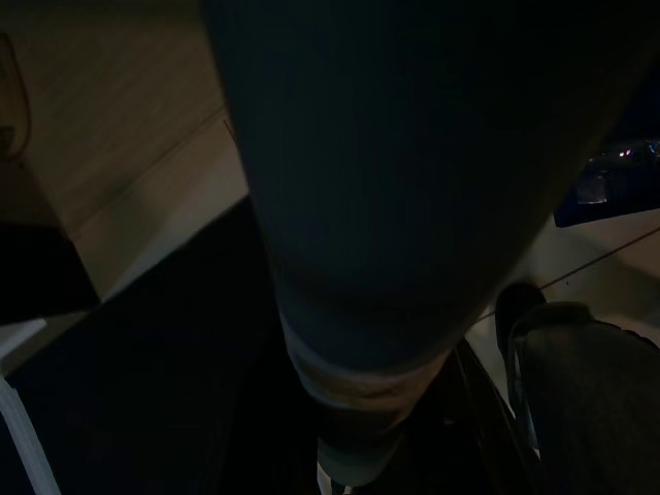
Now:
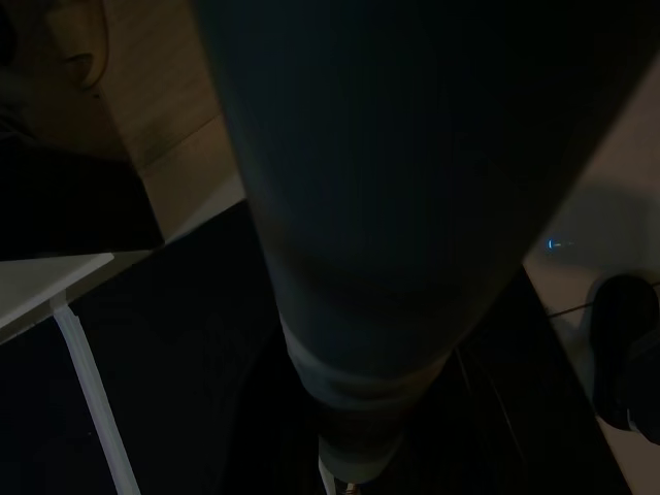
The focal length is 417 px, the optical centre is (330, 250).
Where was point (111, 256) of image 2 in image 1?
[44, 322]
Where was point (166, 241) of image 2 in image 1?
[102, 300]
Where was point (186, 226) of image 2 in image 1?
[120, 283]
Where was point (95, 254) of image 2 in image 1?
[25, 321]
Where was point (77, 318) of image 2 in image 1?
[15, 390]
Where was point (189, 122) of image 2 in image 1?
[115, 183]
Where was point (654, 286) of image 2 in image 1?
[542, 289]
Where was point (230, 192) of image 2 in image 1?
[160, 246]
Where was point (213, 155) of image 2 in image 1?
[141, 212]
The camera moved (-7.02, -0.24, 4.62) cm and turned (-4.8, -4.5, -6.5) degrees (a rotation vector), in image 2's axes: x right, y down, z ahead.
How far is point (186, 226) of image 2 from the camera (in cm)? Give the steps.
Same point in image 1: (120, 283)
Lens distortion: small
Without the rotation = (120, 283) rotated by (4.8, 4.5, 6.5) degrees = (159, 226)
Disparity in x = 159 − 186 = -27 px
Pixels from centre = 159 − 330 = -171 px
Depth = (focal length × move right − pixels from centre × move ahead) ÷ disparity = (417 × (-7.02) − (-171) × 4.62) ÷ (-27) = (-2927.34 − (-790.02)) ÷ (-27) = -2137.32 ÷ (-27) = 79.2 cm
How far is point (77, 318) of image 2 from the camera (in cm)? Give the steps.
Same point in image 1: (15, 390)
Lens distortion: small
Without the rotation = (15, 390) rotated by (4.8, 4.5, 6.5) degrees = (59, 314)
Disparity in x = 59 − 77 = -18 px
Pixels from centre = 59 − 330 = -271 px
Depth = (focal length × move right − pixels from centre × move ahead) ÷ disparity = (417 × (-7.02) − (-271) × 4.62) ÷ (-18) = (-2927.34 − (-1252.02)) ÷ (-18) = -1675.32 ÷ (-18) = 93.1 cm
